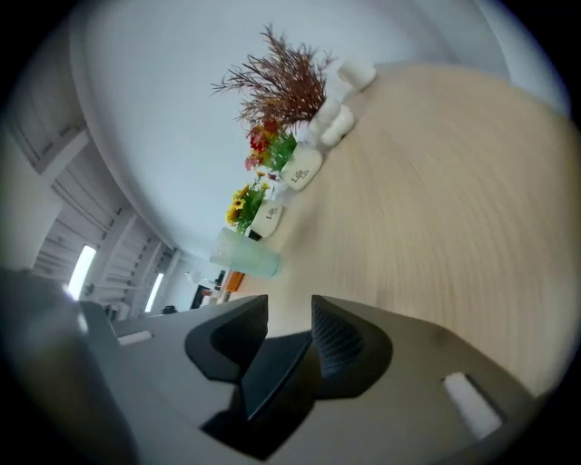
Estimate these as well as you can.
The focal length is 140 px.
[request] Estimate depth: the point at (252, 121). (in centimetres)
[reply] around 26.6 cm
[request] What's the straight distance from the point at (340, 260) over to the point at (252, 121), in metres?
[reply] around 0.346 m
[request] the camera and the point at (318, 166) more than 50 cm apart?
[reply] nope
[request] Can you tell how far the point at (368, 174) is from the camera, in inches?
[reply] around 6.2 in
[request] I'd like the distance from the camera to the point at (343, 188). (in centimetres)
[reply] around 19.8 cm
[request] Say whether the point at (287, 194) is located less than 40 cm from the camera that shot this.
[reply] nope
